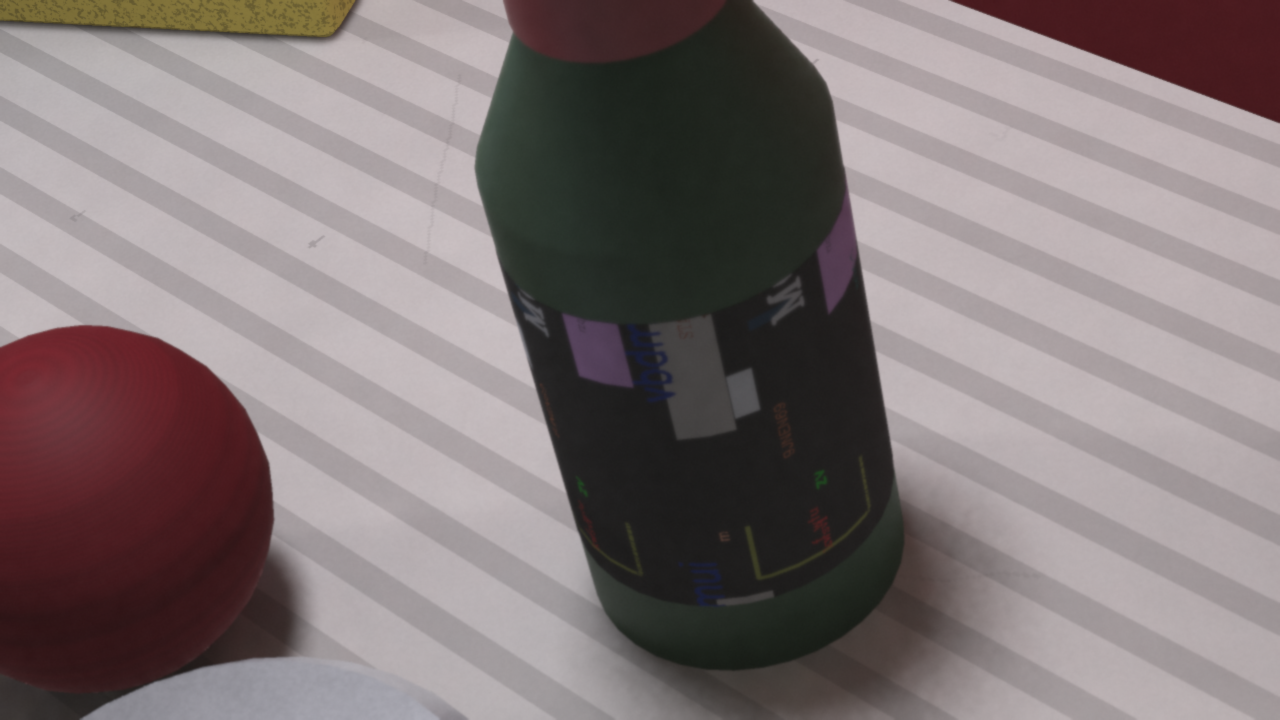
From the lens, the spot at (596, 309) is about thirty-five centimetres away.
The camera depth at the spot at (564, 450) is thirty-eight centimetres.
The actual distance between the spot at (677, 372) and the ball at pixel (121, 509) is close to nine centimetres.
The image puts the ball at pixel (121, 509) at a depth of thirty-eight centimetres.
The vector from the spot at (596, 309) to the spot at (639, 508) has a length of four centimetres.
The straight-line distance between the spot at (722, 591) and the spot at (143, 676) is nine centimetres.
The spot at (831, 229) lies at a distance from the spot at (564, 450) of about five centimetres.
